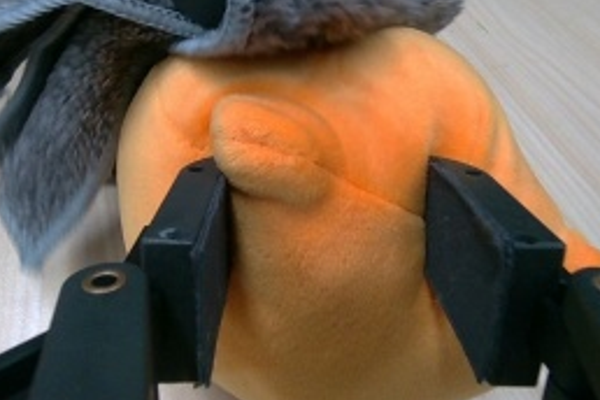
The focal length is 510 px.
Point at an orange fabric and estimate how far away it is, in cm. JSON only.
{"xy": [322, 126], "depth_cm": 9.1}
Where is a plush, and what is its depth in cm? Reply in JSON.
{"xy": [317, 94], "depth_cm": 9.5}
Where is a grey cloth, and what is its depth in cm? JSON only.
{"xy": [329, 5], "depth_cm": 9.9}
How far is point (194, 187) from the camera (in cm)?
8.3
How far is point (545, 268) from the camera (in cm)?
6.6
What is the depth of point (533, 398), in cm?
17.8
